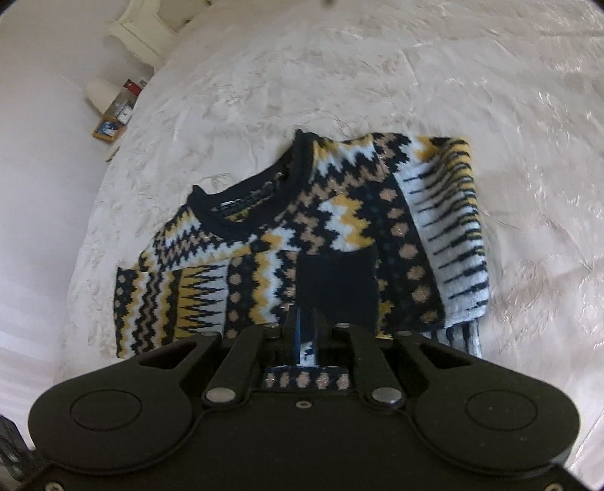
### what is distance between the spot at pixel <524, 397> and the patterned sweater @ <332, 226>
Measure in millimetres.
Just about 195 millimetres.

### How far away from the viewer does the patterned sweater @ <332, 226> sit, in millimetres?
I'd estimate 228 millimetres.

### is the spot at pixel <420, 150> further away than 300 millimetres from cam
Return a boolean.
False

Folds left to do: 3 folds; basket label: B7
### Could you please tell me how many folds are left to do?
3 folds

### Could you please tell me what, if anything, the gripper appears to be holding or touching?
Possibly touching the garment; no clear grip

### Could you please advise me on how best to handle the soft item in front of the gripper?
Pinch the fabric gently and avoid snagging it

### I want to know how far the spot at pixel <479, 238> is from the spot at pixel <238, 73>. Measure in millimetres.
I'd say 546 millimetres.

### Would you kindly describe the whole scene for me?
A patterned knit top lies partly folded on a pale, wrinkled bedspread or sheet, with a black gripper at the bottom of the view. A few small items and a cream-coloured piece of furniture are visible towards the upper left.

